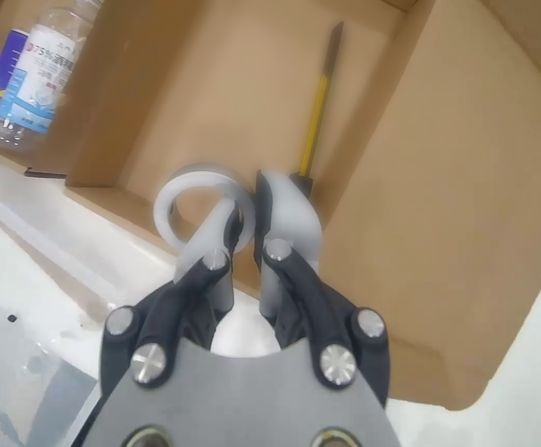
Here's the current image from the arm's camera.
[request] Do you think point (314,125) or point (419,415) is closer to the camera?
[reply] Point (314,125)
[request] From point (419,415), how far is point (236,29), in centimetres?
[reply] 46.2 cm
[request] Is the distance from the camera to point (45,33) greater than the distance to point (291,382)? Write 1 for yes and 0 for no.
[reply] 1
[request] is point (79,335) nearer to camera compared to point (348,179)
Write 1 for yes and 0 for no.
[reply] 0
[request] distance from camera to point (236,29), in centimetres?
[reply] 23.6 cm
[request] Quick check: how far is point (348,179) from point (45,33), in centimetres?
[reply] 29.4 cm
